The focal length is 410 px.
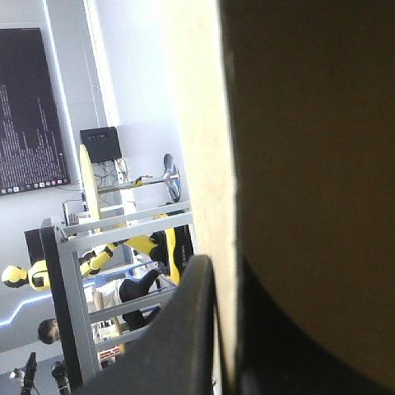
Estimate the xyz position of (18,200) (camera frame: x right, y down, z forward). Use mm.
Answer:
(-2412, 33, 5661)

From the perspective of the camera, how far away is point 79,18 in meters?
5.41

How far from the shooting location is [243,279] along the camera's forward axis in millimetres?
98

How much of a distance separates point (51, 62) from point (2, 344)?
3672 mm

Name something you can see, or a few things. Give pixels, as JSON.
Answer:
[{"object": "board", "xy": [350, 164]}]

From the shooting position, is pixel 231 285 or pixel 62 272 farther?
pixel 62 272

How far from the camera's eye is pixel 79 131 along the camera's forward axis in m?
5.47

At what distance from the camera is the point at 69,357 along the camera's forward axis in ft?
5.87

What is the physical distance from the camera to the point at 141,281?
15.101ft

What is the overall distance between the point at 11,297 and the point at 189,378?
591.0cm

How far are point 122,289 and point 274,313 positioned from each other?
4674mm

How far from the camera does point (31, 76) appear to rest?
5.51 metres

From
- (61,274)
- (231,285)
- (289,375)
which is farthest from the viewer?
(61,274)

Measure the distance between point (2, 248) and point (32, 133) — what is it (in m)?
1.58

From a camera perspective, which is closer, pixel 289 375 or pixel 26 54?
pixel 289 375

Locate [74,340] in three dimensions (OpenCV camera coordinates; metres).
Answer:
(-0.521, 0.606, 1.804)

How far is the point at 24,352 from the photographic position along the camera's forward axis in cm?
539.8

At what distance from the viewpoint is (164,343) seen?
0.07 metres
